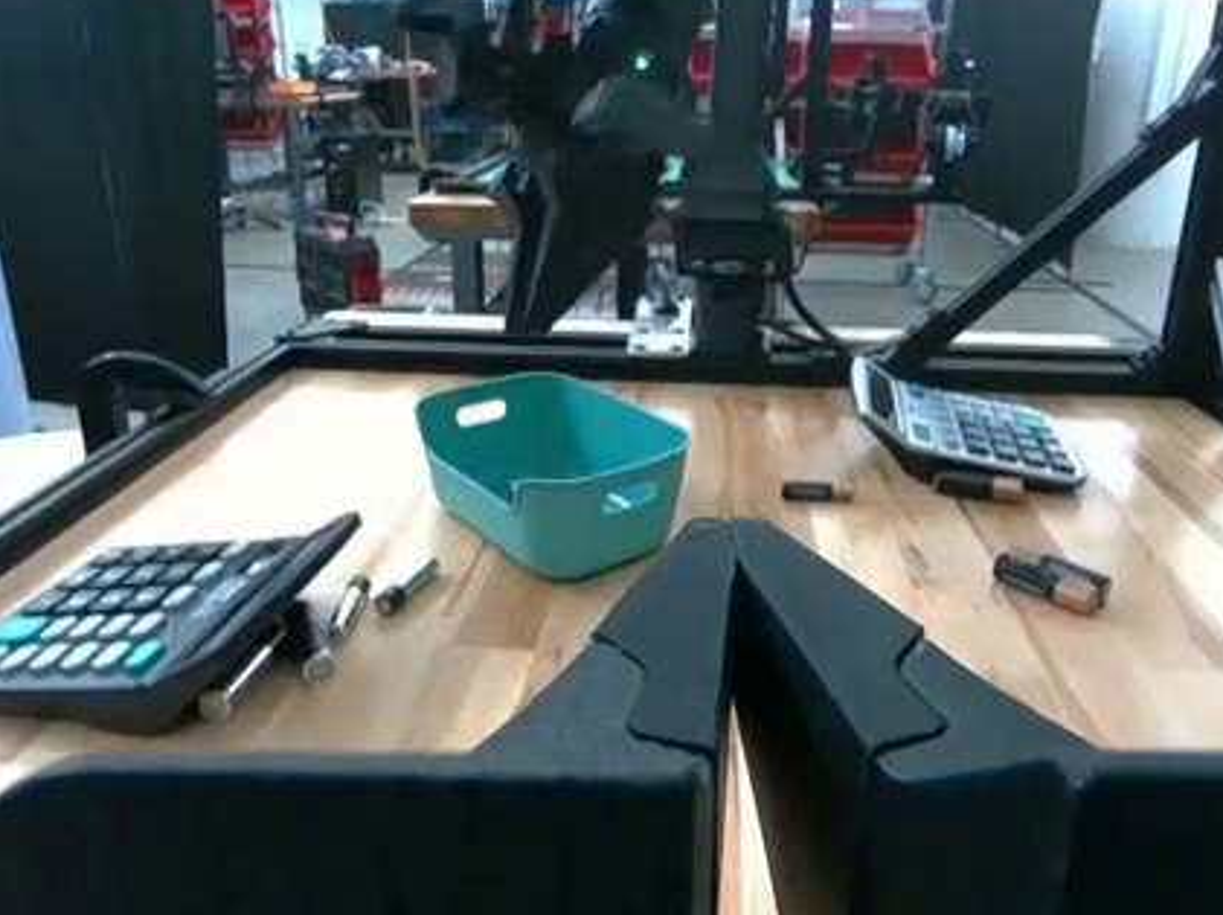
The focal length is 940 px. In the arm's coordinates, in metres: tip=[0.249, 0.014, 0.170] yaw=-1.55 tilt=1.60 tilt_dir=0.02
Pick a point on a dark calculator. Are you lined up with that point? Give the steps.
Dark calculator: pixel (106, 655)
Where the gripper would land if lowered straight down: below the image
Offset right in the image ≈ -0.221 m
Offset up in the image ≈ 0.214 m
Image right, in the arm's axes = (cos(yaw), sin(yaw)) = (cos(-1.55), sin(-1.55)) = (0.021, -1.000)
Image up, in the arm's axes = (-sin(yaw), cos(yaw)) = (1.000, 0.021)
Move = offset right × image right + offset up × image up = -0.221 × (0.021, -1.000) + 0.214 × (1.000, 0.021) = (0.209, 0.225) m
Goal = tip + move = (0.249, 0.014) + (0.209, 0.225) = (0.458, 0.239) m
Distance to move = √(0.209² + 0.225²) = 0.307 m
Lined up (within 0.02 m)? 0.307 ≥ 0.02, so no
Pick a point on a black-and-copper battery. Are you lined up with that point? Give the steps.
Black-and-copper battery: pixel (1047, 576)
Where the gripper would land if lowered straight down: below the image
Offset right in the image ≈ 0.181 m
Offset up in the image ≈ 0.306 m
Image right, in the arm's axes = (cos(yaw), sin(yaw)) = (cos(-1.55), sin(-1.55)) = (0.021, -1.000)
Image up, in the arm's axes = (-sin(yaw), cos(yaw)) = (1.000, 0.021)
Move = offset right × image right + offset up × image up = 0.181 × (0.021, -1.000) + 0.306 × (1.000, 0.021) = (0.310, -0.175) m
Goal = tip + move = (0.249, 0.014) + (0.310, -0.175) = (0.559, -0.161) m
Distance to move = √(0.310² + (-0.175)²) = 0.356 m
Lined up (within 0.02 m)? 0.356 ≥ 0.02, so no
